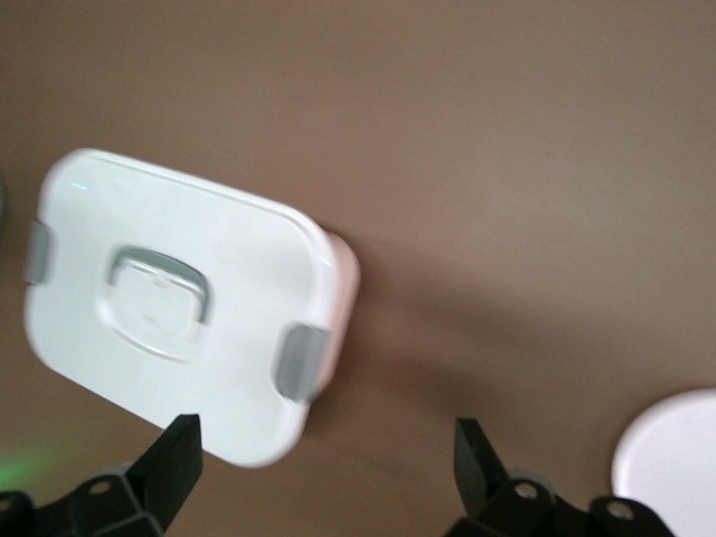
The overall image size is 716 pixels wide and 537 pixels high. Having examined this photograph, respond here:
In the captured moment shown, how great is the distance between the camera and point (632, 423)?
415mm

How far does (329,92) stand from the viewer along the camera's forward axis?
0.501 metres

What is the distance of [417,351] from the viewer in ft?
1.582

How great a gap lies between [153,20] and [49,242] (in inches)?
13.39

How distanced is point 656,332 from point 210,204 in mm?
427

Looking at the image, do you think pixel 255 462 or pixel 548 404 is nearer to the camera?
pixel 255 462

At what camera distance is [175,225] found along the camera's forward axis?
1.280ft

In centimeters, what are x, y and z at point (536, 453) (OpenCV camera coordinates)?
(18.2, 19.0, 44.6)

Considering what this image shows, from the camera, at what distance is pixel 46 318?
1.484ft

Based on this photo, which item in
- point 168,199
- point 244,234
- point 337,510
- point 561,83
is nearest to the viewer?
point 244,234

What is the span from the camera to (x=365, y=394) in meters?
0.505

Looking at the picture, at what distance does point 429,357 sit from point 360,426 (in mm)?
120

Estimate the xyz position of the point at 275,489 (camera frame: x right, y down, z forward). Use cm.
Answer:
(-10.9, 28.0, 55.1)

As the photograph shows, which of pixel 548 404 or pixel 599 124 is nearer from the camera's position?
pixel 599 124

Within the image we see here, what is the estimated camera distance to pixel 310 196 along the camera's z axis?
514mm

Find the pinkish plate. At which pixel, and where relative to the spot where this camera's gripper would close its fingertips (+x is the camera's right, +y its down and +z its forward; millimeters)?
(677, 460), offset (308, 119, 239)

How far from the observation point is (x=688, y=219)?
15.46 inches

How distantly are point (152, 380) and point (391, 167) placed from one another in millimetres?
328
